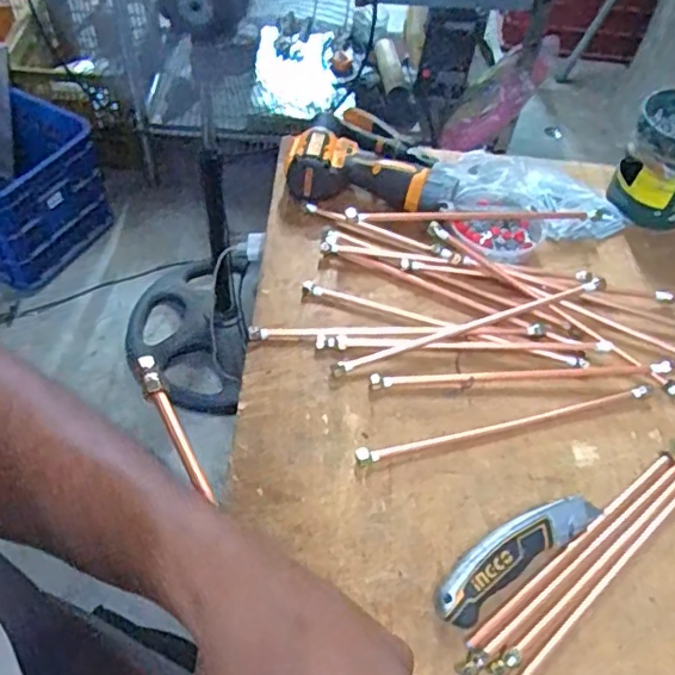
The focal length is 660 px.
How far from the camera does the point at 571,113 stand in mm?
2237

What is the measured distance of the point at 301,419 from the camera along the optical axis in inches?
24.91

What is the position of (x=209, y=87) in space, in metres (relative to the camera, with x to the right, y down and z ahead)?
(-0.365, -0.711, 1.885)

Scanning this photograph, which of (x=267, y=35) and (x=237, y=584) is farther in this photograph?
(x=267, y=35)

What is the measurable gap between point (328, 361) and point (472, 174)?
315 mm

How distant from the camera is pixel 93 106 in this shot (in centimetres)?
180.7

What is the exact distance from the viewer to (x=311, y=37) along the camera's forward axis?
1984 millimetres

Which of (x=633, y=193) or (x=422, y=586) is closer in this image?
(x=422, y=586)

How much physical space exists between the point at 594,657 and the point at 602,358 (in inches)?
11.49

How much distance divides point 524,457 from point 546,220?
30.5 cm

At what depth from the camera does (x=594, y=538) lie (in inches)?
22.48

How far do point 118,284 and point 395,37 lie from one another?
116.7 cm

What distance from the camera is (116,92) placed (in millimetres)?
1803

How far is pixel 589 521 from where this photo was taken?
57.7 centimetres

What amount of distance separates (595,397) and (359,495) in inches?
10.28

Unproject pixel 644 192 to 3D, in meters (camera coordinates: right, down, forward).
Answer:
(0.366, -0.173, 0.791)

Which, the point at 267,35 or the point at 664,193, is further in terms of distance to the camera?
the point at 267,35

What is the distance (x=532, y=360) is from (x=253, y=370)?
0.285 m

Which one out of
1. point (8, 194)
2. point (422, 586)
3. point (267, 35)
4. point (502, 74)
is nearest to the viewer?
point (422, 586)

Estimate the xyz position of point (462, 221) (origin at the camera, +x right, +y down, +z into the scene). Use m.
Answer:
(0.146, -0.136, 0.774)

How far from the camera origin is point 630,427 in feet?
2.122

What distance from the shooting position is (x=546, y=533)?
0.565 m

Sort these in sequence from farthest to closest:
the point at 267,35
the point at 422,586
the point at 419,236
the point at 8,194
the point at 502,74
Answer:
the point at 267,35 > the point at 502,74 > the point at 8,194 > the point at 419,236 > the point at 422,586
